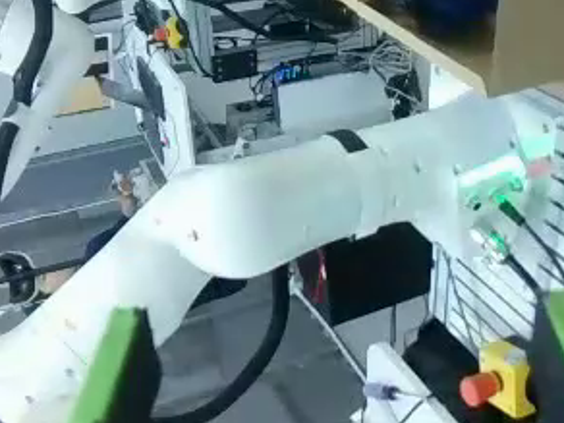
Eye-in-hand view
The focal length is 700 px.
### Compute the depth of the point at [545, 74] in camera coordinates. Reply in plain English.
Along the camera's viewing axis, the point at [545, 74] is 39.9 cm out.

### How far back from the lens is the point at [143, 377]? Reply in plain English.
The point at [143, 377] is at a depth of 14.7 cm.

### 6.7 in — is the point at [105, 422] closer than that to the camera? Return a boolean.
True

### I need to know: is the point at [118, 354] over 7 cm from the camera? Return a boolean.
True

